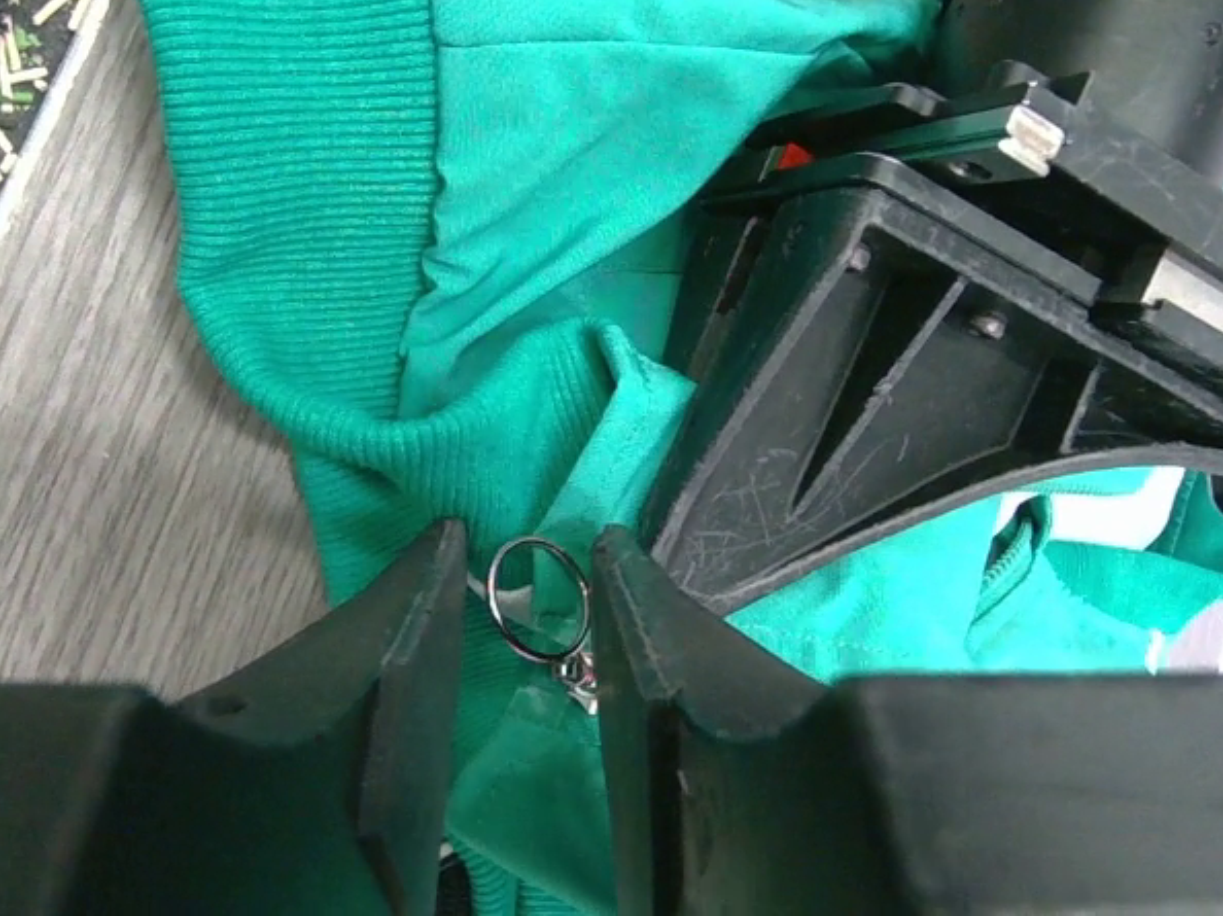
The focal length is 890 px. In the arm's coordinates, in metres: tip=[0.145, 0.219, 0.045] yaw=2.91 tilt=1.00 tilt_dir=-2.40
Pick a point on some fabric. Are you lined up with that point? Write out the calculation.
Fabric: pixel (464, 101)
Where the gripper would land if lowered vertically: (523, 540)
Offset right in the image ≈ -0.010 m
Offset up in the image ≈ 0.070 m
Image right, in the arm's axes = (cos(yaw), sin(yaw)) = (cos(2.91), sin(2.91)) = (-0.973, 0.230)
Image up, in the arm's axes = (-sin(yaw), cos(yaw)) = (-0.230, -0.973)
Move = offset right × image right + offset up × image up = -0.010 × (-0.973, 0.230) + 0.070 × (-0.230, -0.973) = (-0.006, -0.070) m
New position = tip + move = (0.145, 0.219) + (-0.006, -0.070) = (0.139, 0.149) m
Length of the move = √((-0.006)² + (-0.070)²) = 0.070 m
Lined up (within 0.02 m)? 0.070 ≥ 0.02, so no
